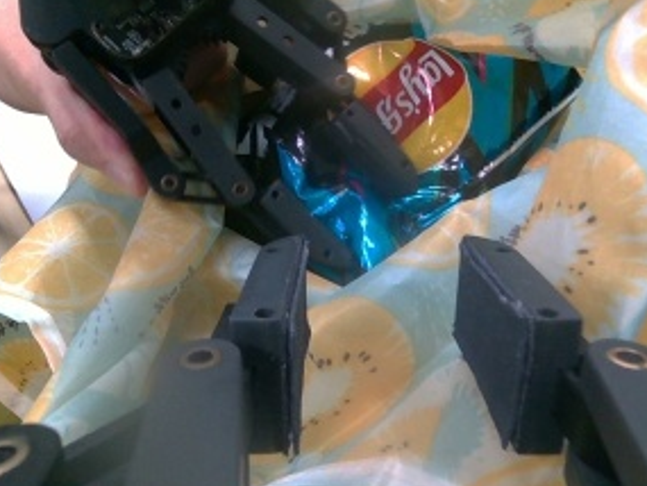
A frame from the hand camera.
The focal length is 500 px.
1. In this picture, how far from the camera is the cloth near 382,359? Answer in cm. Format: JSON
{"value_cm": 14}
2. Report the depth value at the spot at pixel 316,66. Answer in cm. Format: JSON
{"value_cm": 17}
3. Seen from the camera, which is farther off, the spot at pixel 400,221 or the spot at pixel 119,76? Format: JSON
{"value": "spot at pixel 400,221"}
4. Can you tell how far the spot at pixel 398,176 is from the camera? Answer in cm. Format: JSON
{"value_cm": 18}
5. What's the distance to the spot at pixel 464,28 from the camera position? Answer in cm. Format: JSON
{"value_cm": 19}
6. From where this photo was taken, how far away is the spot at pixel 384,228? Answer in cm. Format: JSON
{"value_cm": 18}
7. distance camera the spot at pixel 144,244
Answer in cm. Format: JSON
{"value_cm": 16}
